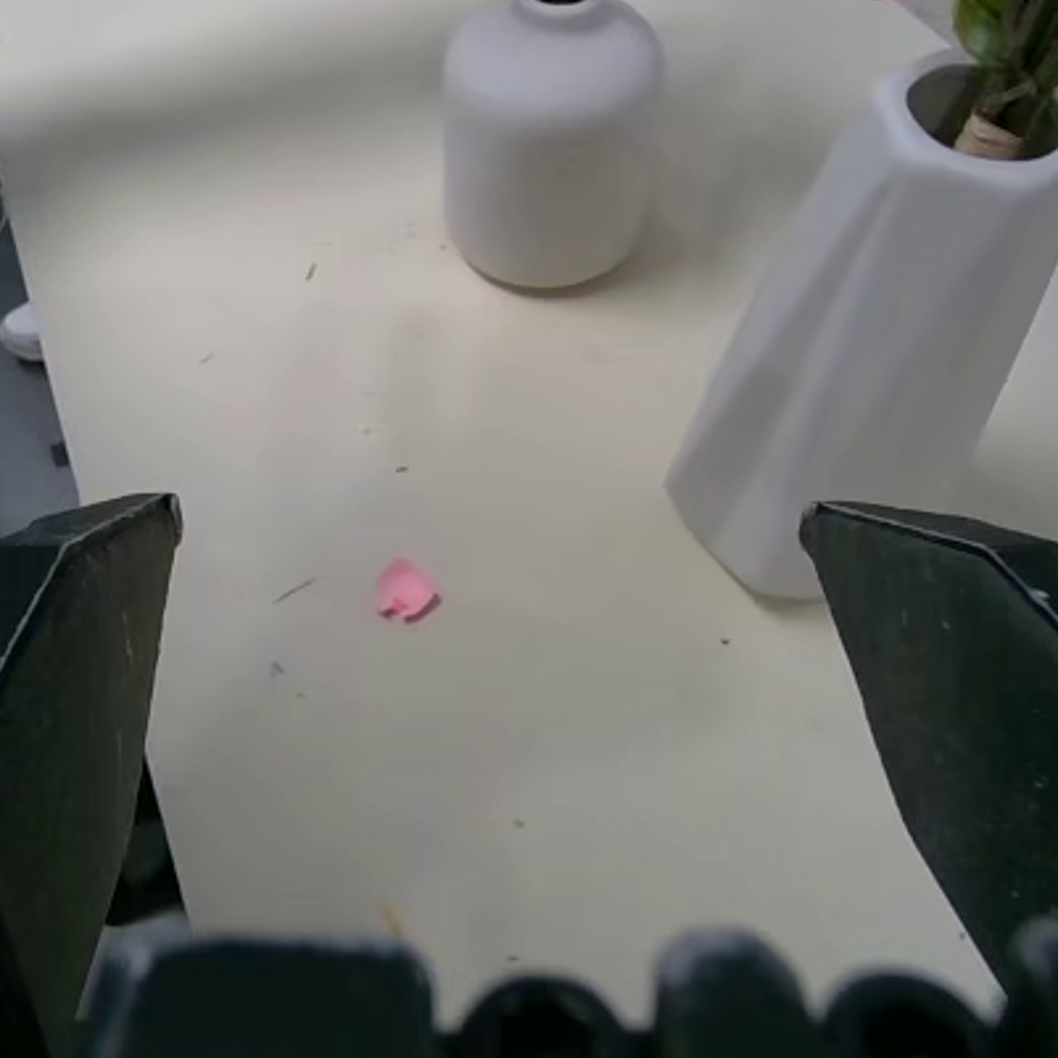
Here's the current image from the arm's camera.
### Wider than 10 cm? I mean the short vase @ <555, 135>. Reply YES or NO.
NO.

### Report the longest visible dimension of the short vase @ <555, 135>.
About 9.5 cm, I think.

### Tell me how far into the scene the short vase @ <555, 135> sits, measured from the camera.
It's about 31.4 cm away.

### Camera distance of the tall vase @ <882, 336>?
Somewhere near 22.4 cm.

